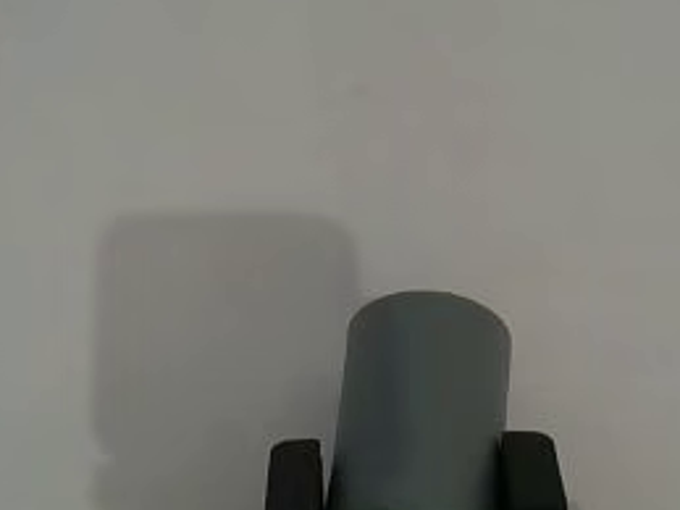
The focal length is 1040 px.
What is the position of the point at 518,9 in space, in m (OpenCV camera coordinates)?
(0.038, -0.052, 0.226)

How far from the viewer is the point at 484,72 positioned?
8.59 inches

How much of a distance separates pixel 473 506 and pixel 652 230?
7.2 centimetres

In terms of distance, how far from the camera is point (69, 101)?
0.714 feet

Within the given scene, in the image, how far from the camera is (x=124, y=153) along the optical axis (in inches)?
8.31

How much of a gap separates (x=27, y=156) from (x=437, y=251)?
0.084 m

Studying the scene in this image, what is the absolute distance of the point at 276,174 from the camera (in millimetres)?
208

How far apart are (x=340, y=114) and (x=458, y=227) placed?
0.115 feet

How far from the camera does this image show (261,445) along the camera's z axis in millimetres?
181

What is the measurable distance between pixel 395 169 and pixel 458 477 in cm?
7.1

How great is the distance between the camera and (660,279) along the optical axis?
7.63 inches

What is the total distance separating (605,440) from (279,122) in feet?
0.297

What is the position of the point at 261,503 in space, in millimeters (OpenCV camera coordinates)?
(-14, 43, 176)

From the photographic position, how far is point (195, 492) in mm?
177

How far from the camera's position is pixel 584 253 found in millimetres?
197

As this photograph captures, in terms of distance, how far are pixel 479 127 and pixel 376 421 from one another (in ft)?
0.241

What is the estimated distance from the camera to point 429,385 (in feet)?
0.547

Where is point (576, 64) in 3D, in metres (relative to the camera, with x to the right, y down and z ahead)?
(0.049, -0.039, 0.219)
